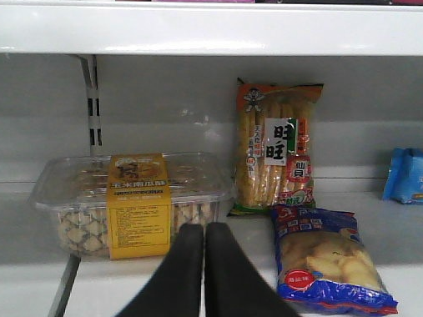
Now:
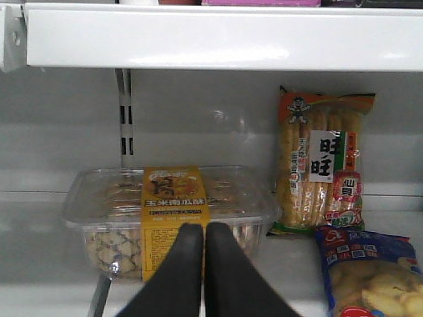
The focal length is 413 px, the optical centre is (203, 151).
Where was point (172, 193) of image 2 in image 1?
[136, 177]
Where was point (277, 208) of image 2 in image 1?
[232, 187]
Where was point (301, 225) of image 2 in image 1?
[258, 205]
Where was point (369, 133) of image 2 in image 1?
[318, 121]
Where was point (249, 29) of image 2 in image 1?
[183, 21]
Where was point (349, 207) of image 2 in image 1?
[300, 187]
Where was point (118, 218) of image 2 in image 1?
[85, 199]
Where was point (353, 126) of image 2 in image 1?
[303, 113]
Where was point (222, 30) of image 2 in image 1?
[160, 22]
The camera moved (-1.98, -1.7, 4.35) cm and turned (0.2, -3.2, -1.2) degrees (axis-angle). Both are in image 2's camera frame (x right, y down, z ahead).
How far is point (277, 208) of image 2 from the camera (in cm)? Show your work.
Same point in image 1: (232, 187)
Lens distortion: small
With the camera's turn undone = (232, 187) rotated by (-0.2, 3.2, 1.2) degrees = (255, 189)
Disparity in x = 255 − 277 = -22 px
Pixels from centre = 255 − 203 = 52 px
Depth = (focal length × move right − pixels from centre × move ahead) / disparity = (413 × (-1.98) − 52 × 4.35) / (-22) = (-817.74 − 226.2) / (-22) = -1043.94 / (-22) = 47.5 cm
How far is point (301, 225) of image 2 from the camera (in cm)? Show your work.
Same point in image 1: (258, 205)
Lens distortion: small
With the camera's turn undone = (258, 205) rotated by (-0.2, 3.2, 1.2) degrees = (281, 208)
Disparity in x = 281 − 301 = -20 px
Pixels from centre = 281 − 203 = 78 px
Depth = (focal length × move right − pixels from centre × move ahead) / disparity = (413 × (-1.98) − 78 × 4.35) / (-20) = (-817.74 − 339.3) / (-20) = -1157.04 / (-20) = 57.9 cm
